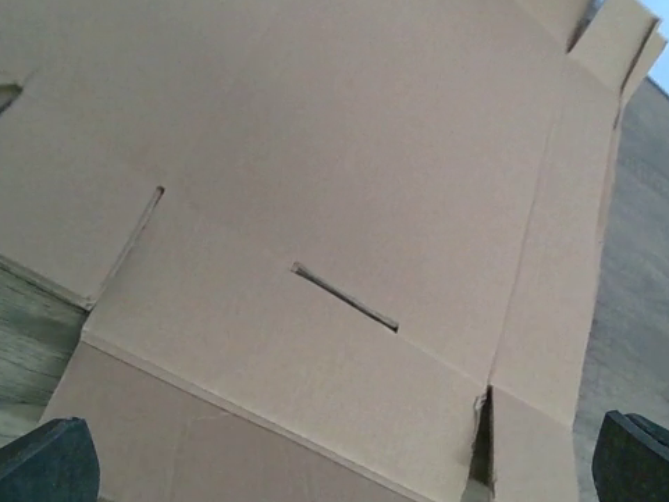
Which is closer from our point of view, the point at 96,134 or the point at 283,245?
the point at 96,134

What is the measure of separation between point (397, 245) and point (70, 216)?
145mm

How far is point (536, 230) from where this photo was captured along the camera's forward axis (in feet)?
1.05

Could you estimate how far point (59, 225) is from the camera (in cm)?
18.1

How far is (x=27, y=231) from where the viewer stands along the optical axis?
17.3 cm

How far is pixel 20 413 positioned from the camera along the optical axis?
175 millimetres

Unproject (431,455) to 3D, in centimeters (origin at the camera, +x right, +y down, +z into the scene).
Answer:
(4.4, 9.3, 24.7)

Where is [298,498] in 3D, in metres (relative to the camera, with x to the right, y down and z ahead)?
(-0.013, 0.090, 0.198)

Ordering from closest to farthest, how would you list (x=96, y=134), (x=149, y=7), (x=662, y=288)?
(x=96, y=134)
(x=149, y=7)
(x=662, y=288)

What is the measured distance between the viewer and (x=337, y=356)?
23.4 cm

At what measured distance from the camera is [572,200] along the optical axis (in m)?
0.35

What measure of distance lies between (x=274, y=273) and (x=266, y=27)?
0.390 ft

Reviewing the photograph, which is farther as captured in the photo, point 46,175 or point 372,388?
point 372,388

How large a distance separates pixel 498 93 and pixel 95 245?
255 mm

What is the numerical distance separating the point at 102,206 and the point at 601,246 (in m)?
0.30

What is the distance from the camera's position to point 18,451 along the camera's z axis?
3.06 inches

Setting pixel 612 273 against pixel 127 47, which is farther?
pixel 612 273

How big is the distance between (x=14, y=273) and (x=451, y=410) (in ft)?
0.63

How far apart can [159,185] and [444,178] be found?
15.2cm

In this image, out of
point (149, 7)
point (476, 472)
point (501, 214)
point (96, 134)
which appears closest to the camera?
point (96, 134)

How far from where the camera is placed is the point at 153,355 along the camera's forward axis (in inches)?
7.67

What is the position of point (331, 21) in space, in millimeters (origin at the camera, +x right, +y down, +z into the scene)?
(-1, -118, 279)

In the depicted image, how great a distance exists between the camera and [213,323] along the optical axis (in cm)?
21.0
